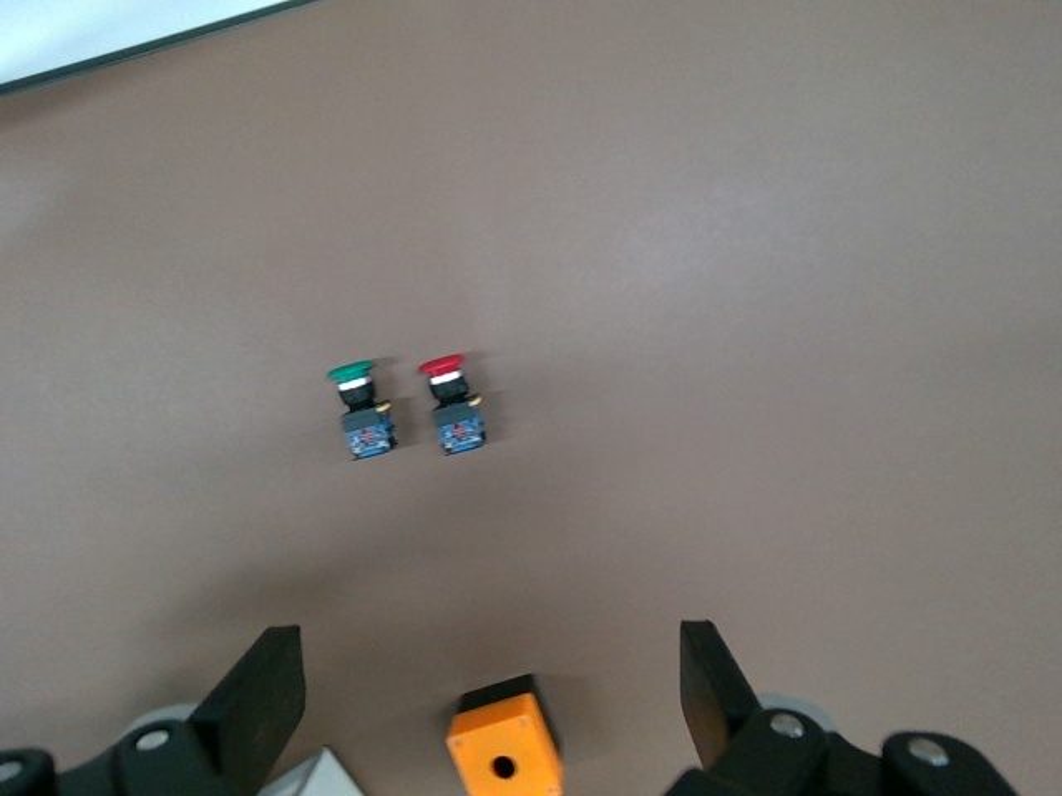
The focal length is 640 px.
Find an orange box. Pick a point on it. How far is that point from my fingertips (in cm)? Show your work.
Where the fingertips would meet: pixel (492, 634), depth ≈ 16.4 cm
Orange box: pixel (508, 745), depth ≈ 52.3 cm
Ahead = object depth - fingertip depth = 52.3 - 16.4 = 35.9 cm
Right of the fingertips ≈ -1.1 cm
Down from the fingertips ≈ 22.3 cm
Straight-line distance = √(ahead² + right² + down²) = √(35.9² + (-1.1)² + 22.3²) = 42.3 cm
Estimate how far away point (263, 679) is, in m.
0.126
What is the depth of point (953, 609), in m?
0.545
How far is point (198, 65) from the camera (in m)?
0.527
